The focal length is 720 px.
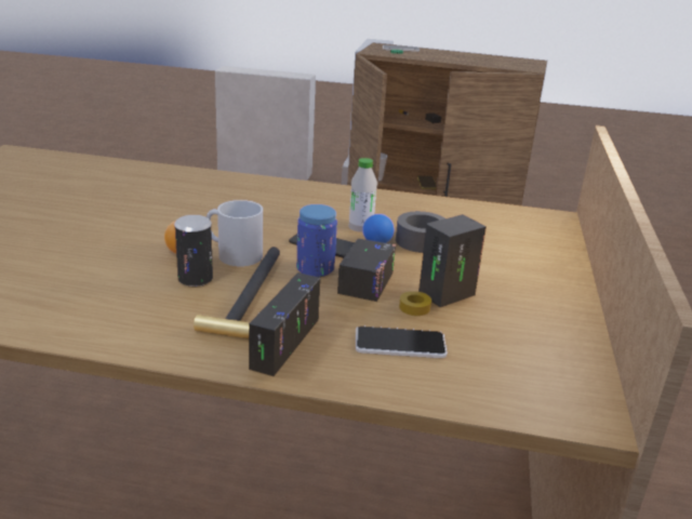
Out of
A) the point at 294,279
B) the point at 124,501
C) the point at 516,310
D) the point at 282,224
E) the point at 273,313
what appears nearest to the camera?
the point at 273,313

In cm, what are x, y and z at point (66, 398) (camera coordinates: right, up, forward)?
(-82.4, -41.0, 209.2)

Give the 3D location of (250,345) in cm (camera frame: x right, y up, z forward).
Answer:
(-14.6, -13.1, 108.9)

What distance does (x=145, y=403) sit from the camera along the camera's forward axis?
6.864 ft

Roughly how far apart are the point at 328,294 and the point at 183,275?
27.1 centimetres

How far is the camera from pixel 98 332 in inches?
46.39

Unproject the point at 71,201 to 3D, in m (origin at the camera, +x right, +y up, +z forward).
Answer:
(-0.637, 0.134, 1.648)

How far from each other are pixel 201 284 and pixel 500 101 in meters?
1.70

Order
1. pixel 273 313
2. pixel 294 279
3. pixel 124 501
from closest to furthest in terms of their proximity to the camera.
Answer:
pixel 273 313 < pixel 294 279 < pixel 124 501

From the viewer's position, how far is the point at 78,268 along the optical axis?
4.484 feet

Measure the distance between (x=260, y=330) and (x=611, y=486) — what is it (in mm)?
591

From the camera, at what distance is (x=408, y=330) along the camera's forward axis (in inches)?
48.26

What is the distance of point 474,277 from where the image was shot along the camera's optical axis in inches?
52.62

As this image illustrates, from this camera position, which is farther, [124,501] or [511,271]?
[124,501]

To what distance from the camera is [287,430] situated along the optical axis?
202.7 cm

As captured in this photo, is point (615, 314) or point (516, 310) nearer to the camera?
point (615, 314)

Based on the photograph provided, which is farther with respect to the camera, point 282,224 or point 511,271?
point 282,224

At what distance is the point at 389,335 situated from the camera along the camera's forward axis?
1207mm

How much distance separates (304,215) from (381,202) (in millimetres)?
440

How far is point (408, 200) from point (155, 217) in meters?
0.61

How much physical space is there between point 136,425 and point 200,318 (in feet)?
3.16

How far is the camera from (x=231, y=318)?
119.5 centimetres

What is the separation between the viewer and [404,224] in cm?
152.1
